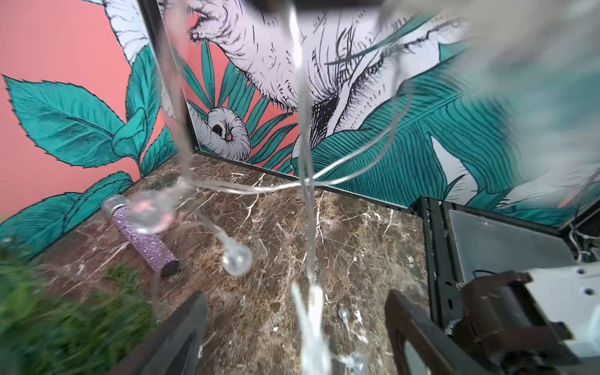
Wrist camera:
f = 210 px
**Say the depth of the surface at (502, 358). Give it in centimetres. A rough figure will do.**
22 cm

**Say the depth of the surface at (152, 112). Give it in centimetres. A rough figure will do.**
60 cm

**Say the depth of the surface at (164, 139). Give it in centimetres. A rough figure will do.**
65 cm

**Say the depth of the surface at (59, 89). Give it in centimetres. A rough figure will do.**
41 cm

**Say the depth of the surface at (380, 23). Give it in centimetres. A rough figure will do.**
37 cm

